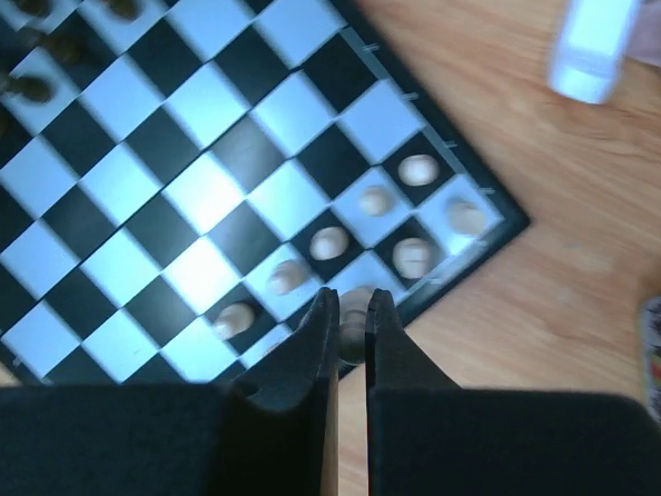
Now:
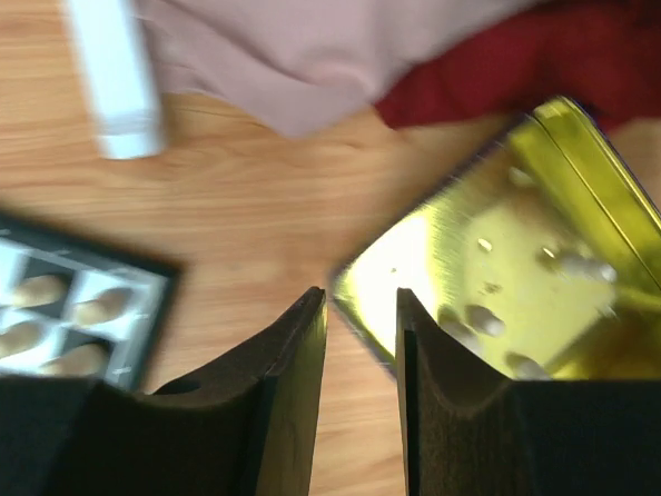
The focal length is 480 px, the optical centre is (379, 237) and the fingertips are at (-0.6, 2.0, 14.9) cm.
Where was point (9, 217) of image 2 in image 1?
[421, 86]
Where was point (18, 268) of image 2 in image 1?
[407, 137]
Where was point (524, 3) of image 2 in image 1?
out of view
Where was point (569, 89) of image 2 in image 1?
out of view
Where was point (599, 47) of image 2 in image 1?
out of view
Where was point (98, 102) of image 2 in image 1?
[571, 29]
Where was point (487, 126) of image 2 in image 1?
out of view
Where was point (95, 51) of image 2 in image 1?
out of view
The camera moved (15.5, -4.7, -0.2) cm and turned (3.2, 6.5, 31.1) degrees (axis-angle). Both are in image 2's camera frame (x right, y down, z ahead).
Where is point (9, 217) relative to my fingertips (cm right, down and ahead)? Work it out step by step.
In image 1: (421, 86)
Lens distortion: small
Corrected for the turn = (421, 86) rotated by (-3.2, -6.5, -31.1) degrees = (293, 127)
Disparity in x = 293 − 9 = 284 px
Pixels from centre = 293 − 379 = -86 px
Depth = (focal length × move right − pixels from centre × move ahead) / disparity = (480 × 15.5 − (-86) × (-0.2)) / 284 = (7440 − 17.2) / 284 = 7422.8 / 284 = 26.1 cm
Right of the camera ≈ -20.4 cm
Down from the camera ≈ -1.1 cm
From the fingertips = (right, down, depth) − fingertips = (-20.4, -1.1, 26.1) − (-0.6, 2.0, 14.9) = (-19.8, -3.1, 11.2) cm
Between the fingers? no
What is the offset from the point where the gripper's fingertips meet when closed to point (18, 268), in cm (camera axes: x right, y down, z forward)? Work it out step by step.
In image 1: (407, 137)
Lens distortion: small
Corrected for the turn = (407, 137) rotated by (-3.2, -6.5, -31.1) degrees = (307, 177)
Disparity in x = 307 − 18 = 289 px
Pixels from centre = 307 − 379 = -72 px
Depth = (focal length × move right − pixels from centre × move ahead) / disparity = (480 × 15.5 − (-72) × (-0.2)) / 289 = (7440 − 14.4) / 289 = 7425.6 / 289 = 25.7 cm
Right of the camera ≈ -19.6 cm
Down from the camera ≈ 1.7 cm
From the fingertips = (right, down, depth) − fingertips = (-19.6, 1.7, 25.7) − (-0.6, 2.0, 14.9) = (-19.0, -0.3, 10.8) cm
Between the fingers? no
